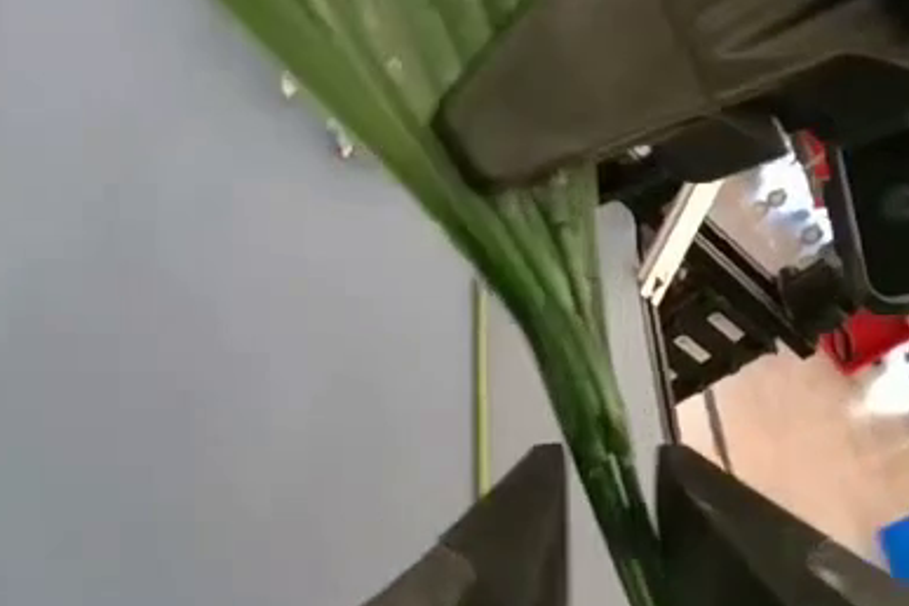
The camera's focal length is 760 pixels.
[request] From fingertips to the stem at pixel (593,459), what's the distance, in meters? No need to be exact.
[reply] 0.01
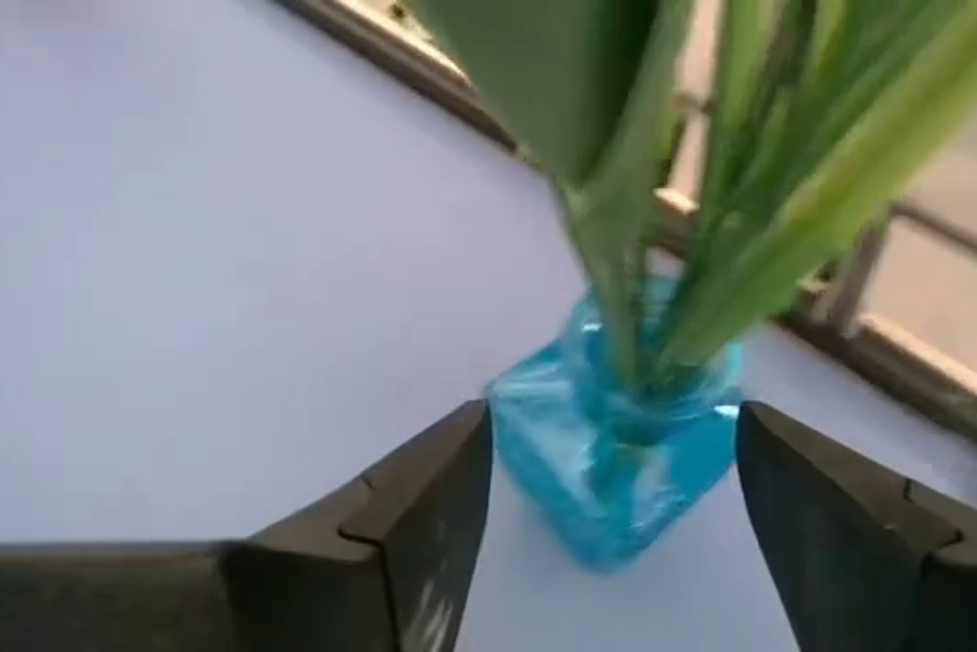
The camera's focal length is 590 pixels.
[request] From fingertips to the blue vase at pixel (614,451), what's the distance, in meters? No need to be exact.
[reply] 0.06
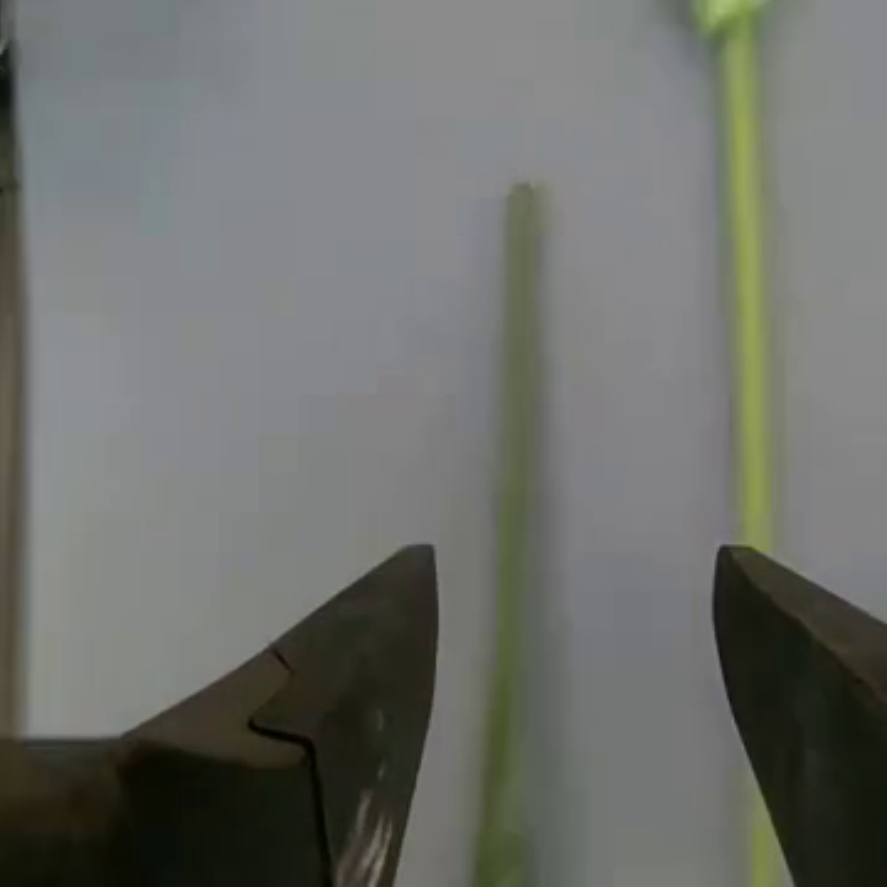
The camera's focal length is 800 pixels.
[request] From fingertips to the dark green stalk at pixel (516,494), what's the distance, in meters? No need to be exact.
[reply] 0.04
